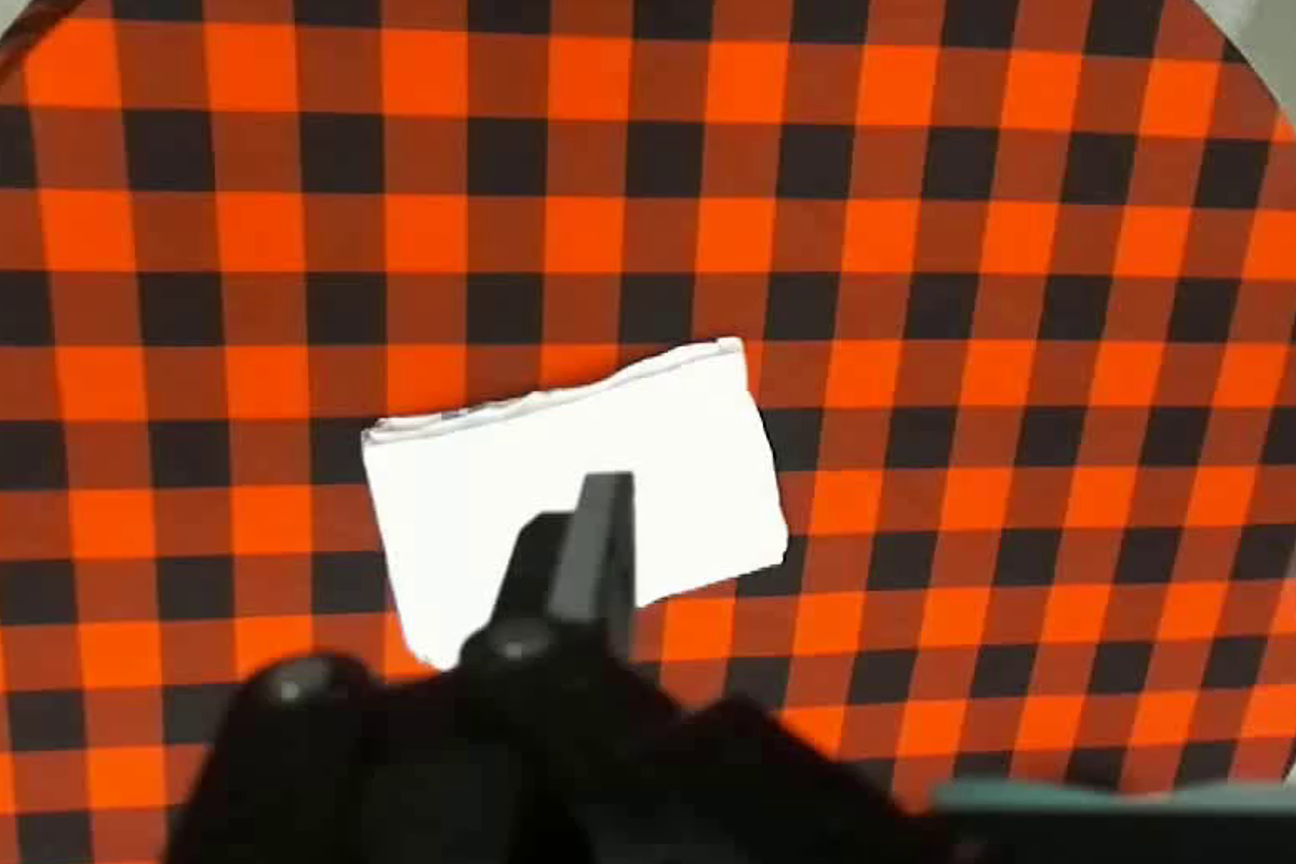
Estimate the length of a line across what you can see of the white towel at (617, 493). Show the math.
Physical size ≈ 22.1 cm
Edges: (385, 551), (771, 456)
Size in the image = sqrt((771 - 385)^2 + (551 - 456)^2) = 398 px
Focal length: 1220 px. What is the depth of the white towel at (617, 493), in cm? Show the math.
Distance from the camera = focal length * physical size / size in the image = 1220 * 22.1 / 398 = 67.7 cm
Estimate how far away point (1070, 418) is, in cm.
72.4
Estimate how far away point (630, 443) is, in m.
0.68
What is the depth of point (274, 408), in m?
0.65
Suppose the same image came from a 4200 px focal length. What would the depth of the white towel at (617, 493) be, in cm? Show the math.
Distance from the camera = focal length * physical size / size in the image = 4200 * 22.1 / 398 = 233.2 cm
